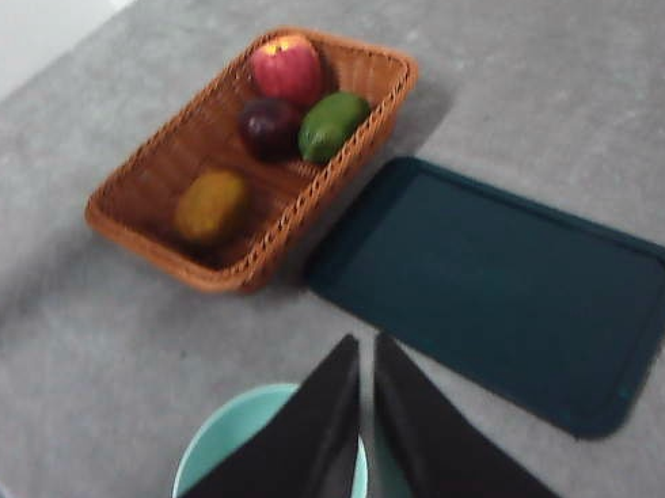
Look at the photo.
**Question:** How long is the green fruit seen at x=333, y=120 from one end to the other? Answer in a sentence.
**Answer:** From one end to the other, the green fruit seen at x=333, y=120 is roughly 7.2 centimetres.

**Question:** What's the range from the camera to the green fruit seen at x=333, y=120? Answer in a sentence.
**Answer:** The green fruit seen at x=333, y=120 sits 54.3 centimetres from the camera.

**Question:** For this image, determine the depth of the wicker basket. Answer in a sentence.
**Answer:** The camera sees the wicker basket at a depth of 56.1 centimetres.

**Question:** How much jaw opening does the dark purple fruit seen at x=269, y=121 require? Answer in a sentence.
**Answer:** The physical width of the dark purple fruit seen at x=269, y=121 comes out to 5.4 centimetres.

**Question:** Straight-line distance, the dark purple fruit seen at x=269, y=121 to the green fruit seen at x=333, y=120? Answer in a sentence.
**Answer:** The segment joining the dark purple fruit seen at x=269, y=121 and the green fruit seen at x=333, y=120 has a length of 5.9 centimetres.

